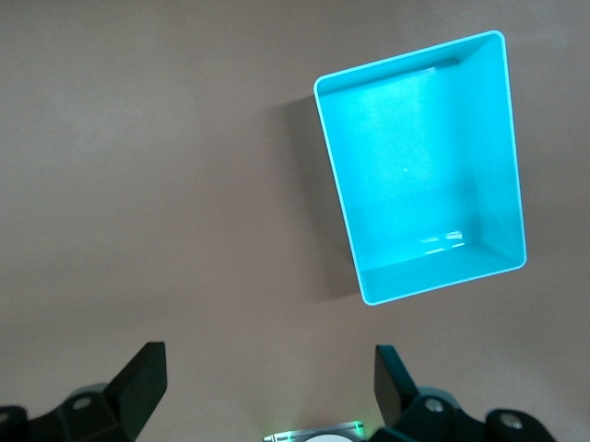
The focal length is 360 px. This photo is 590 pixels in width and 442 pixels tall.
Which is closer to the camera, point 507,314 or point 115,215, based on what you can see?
point 115,215

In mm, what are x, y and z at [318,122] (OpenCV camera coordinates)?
(33, -155, 550)

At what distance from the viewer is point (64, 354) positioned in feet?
2.076

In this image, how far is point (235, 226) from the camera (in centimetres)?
58.6

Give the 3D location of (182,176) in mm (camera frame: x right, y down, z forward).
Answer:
(-181, -73, 564)

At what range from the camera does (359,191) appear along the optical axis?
0.575 metres

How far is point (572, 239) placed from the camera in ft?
1.988

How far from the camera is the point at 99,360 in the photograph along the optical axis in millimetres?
638

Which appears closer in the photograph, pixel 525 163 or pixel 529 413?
pixel 525 163

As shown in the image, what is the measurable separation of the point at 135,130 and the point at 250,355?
42.9cm

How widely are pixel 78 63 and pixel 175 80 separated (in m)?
0.143

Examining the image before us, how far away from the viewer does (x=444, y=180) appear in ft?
1.883

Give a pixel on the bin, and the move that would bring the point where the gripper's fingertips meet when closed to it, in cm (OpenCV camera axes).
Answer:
[442,276], offset (22.8, 2.1, 36.5)

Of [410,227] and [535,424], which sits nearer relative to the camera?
[535,424]

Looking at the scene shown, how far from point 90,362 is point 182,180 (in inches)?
14.90

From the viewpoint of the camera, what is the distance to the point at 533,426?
9.3 centimetres

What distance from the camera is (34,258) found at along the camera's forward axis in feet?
1.933

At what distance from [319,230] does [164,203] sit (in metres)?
0.255
